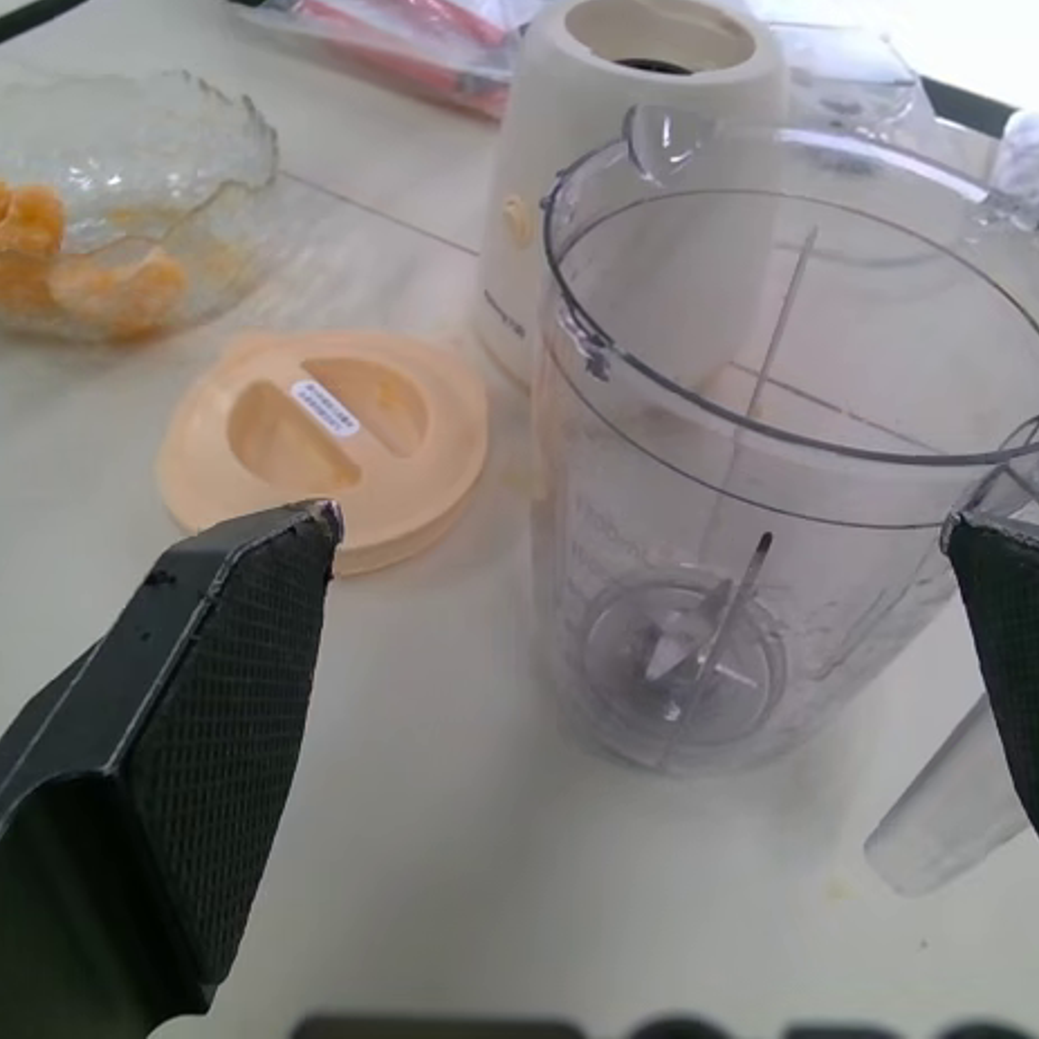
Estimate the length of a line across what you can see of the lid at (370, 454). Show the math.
True size ≈ 12.1 cm
Opposite edges: (182, 400), (473, 484)
Apparent size = √((473 - 182)² + (484 - 400)²) = 303 px
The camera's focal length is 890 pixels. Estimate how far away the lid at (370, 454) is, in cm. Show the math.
Depth = focal length · true size / apparent size = 890 · 12.1 / 303 = 35.5 cm
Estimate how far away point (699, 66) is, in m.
0.374
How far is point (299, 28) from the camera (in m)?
0.600
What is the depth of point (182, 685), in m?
0.063
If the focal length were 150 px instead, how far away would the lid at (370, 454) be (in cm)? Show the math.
Depth = focal length · true size / apparent size = 150 · 12.1 / 303 = 6.0 cm
